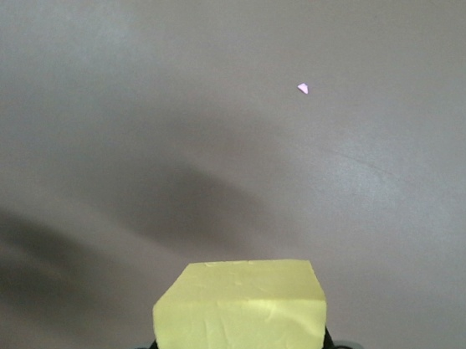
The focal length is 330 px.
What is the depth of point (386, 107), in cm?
29.7
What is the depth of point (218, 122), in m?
0.302
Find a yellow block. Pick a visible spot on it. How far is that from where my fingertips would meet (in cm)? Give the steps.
Where the fingertips would meet: pixel (248, 320), depth ≈ 16.4 cm
Yellow block: pixel (240, 325), depth ≈ 11.4 cm
Ahead = object depth - fingertip depth = 11.4 - 16.4 = -5.0 cm
Right of the fingertips ≈ 0.0 cm
Down from the fingertips ≈ -1.6 cm
Distance = √(ahead² + right² + down²) = √((-5.0)² + 0.0² + (-1.6)²) = 5.2 cm
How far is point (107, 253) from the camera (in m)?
0.327
